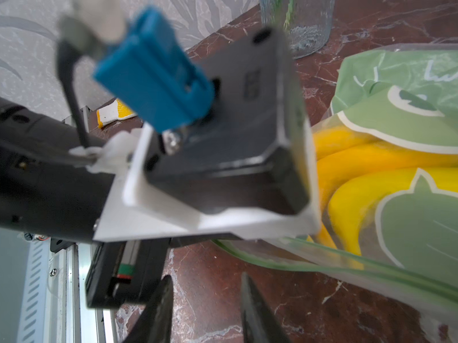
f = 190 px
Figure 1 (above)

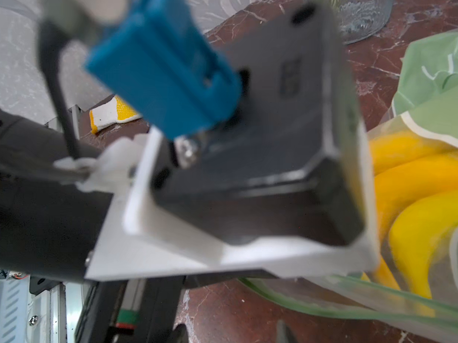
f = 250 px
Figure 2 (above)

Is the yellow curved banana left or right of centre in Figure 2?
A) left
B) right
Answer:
B) right
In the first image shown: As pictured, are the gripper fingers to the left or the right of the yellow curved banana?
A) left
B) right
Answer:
A) left
